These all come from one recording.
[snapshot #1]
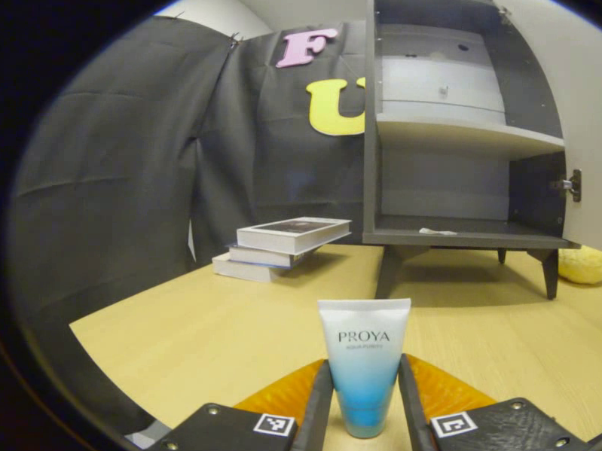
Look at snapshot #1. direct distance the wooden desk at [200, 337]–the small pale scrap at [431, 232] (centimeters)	40.7
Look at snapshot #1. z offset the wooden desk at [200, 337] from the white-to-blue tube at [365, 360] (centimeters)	20.2
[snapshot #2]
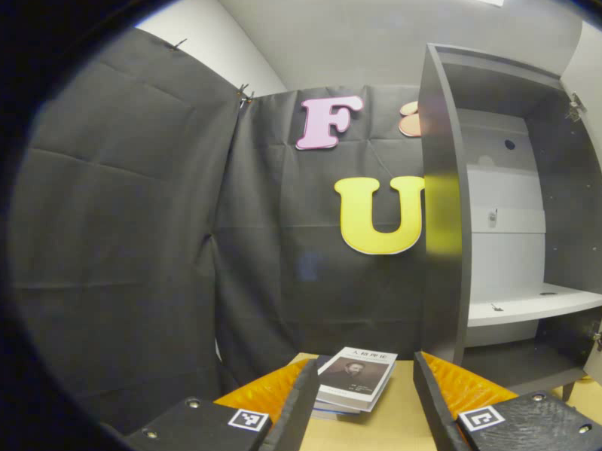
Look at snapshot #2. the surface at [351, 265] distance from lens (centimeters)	85.1
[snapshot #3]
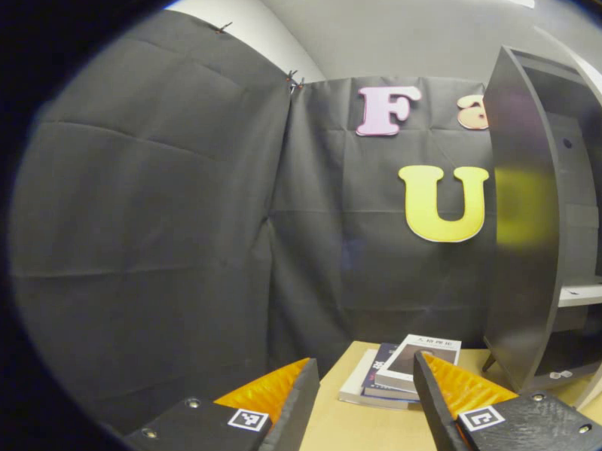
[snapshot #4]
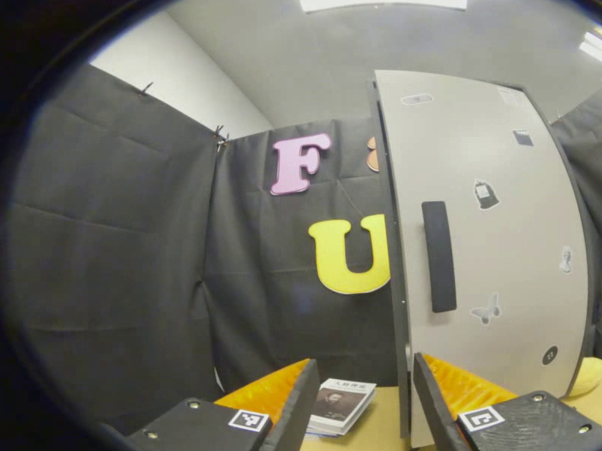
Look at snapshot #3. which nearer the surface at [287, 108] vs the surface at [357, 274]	surface at [357, 274]
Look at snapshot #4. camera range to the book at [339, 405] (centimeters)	47.4
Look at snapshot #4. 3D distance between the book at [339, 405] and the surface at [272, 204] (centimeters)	92.7
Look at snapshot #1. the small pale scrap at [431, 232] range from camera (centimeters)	33.2
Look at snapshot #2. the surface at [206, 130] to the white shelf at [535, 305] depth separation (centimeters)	69.9
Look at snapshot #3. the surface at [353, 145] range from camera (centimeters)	95.4
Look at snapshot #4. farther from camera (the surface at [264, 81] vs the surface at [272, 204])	surface at [264, 81]
